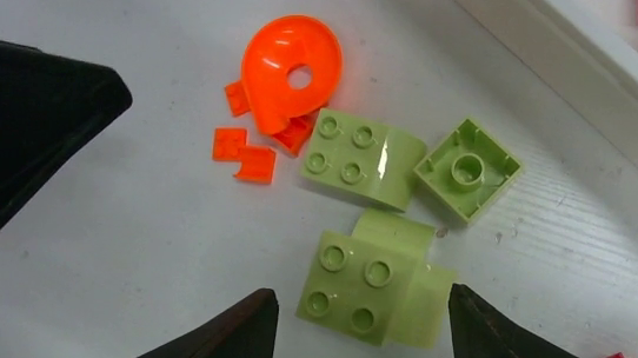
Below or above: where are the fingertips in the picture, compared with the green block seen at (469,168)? below
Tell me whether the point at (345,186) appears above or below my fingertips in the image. above
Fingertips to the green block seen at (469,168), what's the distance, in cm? 7.5
